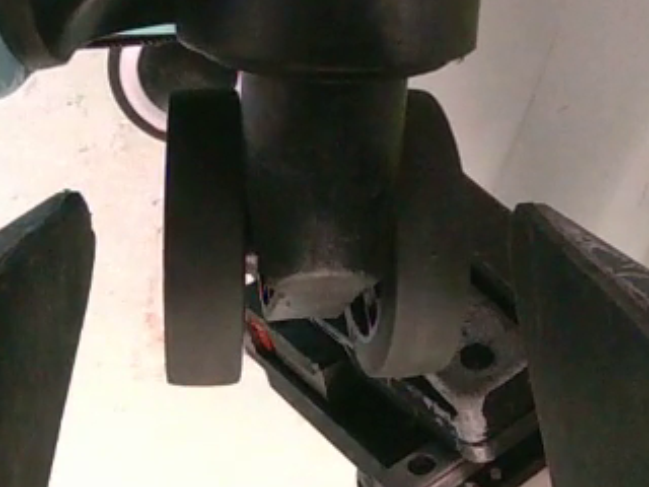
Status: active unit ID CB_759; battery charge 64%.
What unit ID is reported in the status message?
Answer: CB_759
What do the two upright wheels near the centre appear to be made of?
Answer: They appear to be made of black plastic or rubber.
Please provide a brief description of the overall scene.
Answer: The photo shows a close view of a pair of upright black wheels on either side of a thick dark post, with a dark gripper finger at each side of the frame. Behind them are a dark mechanical part with holes in it and a pale surface. Part of another round object with a light ring is visible towards the upper left.
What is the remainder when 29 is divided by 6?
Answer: The remainder is 5.
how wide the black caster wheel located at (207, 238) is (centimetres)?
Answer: 1.4
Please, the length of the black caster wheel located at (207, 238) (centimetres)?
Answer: 5.2
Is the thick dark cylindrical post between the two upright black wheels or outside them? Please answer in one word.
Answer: Between
